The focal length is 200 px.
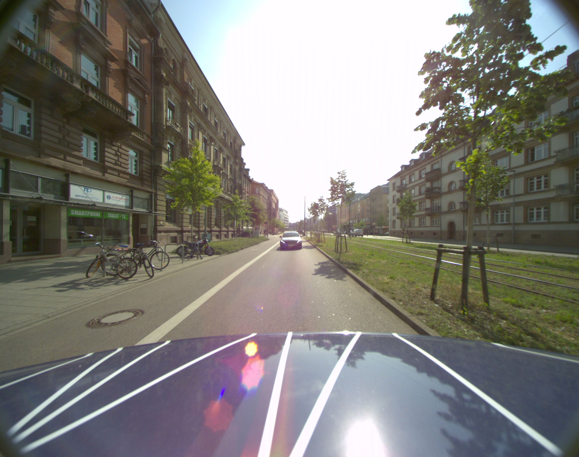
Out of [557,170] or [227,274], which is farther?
[557,170]

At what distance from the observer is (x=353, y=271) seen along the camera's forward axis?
8991 millimetres

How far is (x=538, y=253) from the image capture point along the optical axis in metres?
17.9

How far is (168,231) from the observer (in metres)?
17.6

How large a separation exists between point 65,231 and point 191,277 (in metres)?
7.77

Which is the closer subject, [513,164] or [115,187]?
[115,187]

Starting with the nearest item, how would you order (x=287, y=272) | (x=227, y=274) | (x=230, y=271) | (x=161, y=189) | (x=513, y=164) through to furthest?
(x=227, y=274) < (x=230, y=271) < (x=287, y=272) < (x=161, y=189) < (x=513, y=164)

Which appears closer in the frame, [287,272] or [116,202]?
[287,272]

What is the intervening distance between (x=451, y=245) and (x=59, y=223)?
39.1 meters

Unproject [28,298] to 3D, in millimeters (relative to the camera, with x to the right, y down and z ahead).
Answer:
(-6316, 1642, 4904)

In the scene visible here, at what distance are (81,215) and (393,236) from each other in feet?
181

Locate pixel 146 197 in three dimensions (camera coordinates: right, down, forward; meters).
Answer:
(-10.73, -2.46, 15.10)

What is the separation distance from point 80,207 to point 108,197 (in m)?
3.10

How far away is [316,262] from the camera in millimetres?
12388

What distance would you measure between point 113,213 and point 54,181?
98.0 inches

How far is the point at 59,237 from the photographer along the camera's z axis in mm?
9658

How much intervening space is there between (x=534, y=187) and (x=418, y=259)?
65.5ft

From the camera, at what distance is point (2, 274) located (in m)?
7.01

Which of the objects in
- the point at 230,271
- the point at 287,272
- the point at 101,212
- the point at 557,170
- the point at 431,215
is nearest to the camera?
the point at 230,271

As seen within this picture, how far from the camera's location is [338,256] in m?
13.2

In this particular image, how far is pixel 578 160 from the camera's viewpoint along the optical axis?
56.0ft

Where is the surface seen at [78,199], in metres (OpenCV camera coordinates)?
(-10.83, -1.61, 10.37)

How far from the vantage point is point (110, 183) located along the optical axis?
39.3ft
